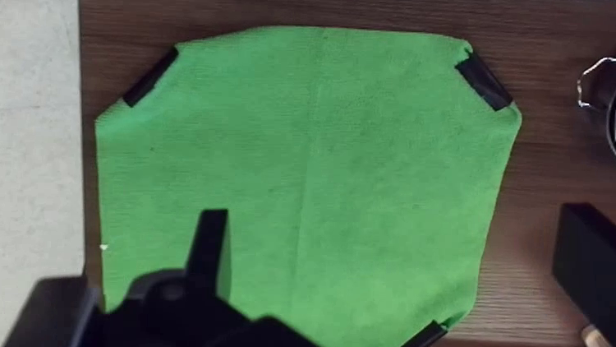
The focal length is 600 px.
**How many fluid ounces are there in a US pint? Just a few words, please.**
16 fluid ounces

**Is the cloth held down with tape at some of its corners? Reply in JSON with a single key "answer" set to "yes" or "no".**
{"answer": "yes"}

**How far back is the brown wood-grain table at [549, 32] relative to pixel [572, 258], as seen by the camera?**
About 10.6 in further away.

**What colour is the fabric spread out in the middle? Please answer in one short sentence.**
The fabric is green.

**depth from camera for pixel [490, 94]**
It's roughly 17.1 in from the lens.

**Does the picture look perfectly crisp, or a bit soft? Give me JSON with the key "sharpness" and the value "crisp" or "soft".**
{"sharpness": "soft"}

